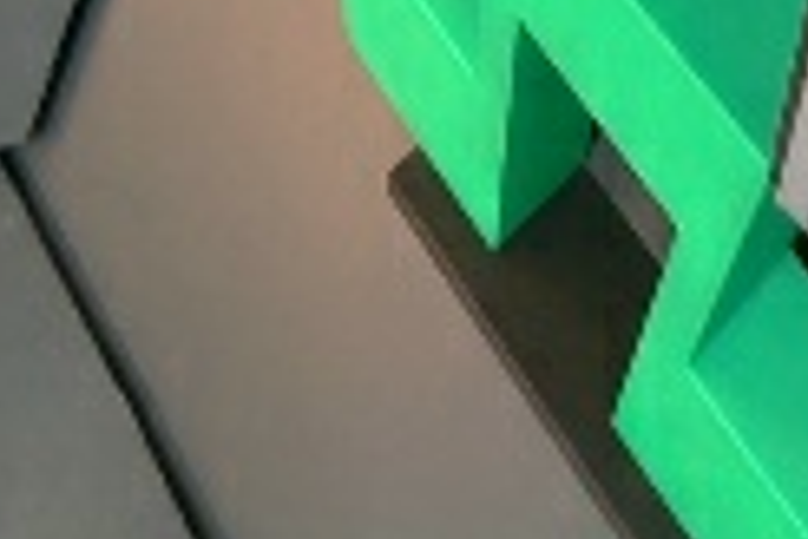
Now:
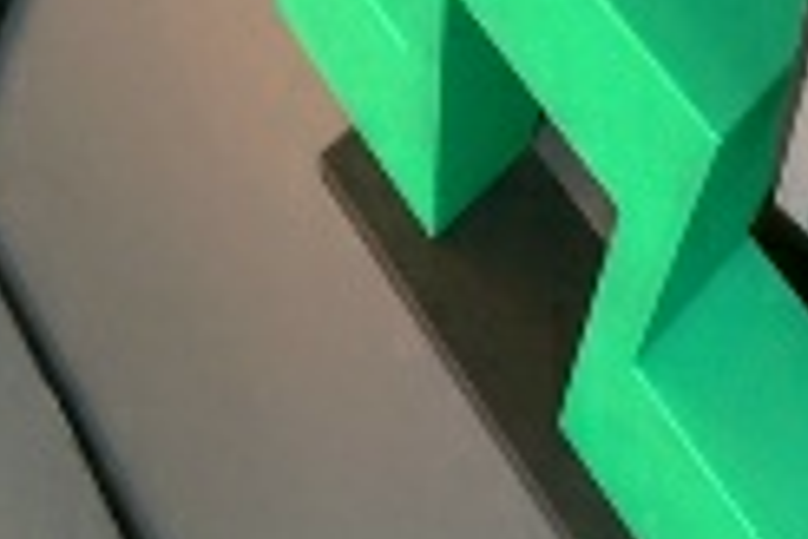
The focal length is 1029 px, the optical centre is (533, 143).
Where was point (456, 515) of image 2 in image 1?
[510, 509]
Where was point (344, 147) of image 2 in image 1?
[410, 166]
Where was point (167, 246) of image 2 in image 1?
[233, 255]
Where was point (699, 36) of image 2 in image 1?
[755, 77]
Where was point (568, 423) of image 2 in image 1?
[621, 422]
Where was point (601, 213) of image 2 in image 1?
[653, 227]
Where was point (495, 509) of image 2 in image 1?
[547, 503]
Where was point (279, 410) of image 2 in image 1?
[340, 410]
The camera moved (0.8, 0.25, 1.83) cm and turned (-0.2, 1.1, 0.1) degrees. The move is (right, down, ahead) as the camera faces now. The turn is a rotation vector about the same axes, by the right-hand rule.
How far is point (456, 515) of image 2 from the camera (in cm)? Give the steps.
Match in image 1: (510, 509)
Lens distortion: small, but non-square pixels can throw off triangulation
Depth by eye ≈ 26.6 cm
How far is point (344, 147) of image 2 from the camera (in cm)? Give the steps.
Match in image 1: (410, 166)
Lens distortion: small
With the camera's turn undone = (410, 166) rotated by (0.2, -1.1, -0.1) degrees = (390, 163)
Disparity in x = 390 − 344 = 46 px
Pixels from centre = 390 − 533 = -143 px
Depth = (focal length × move right − pixels from centre × move ahead) ÷ disparity = (1029 × 0.8 − (-143) × 1.83) ÷ 46 = (823.2 − (-261.69)) ÷ 46 = 1084.89 ÷ 46 = 23.6 cm
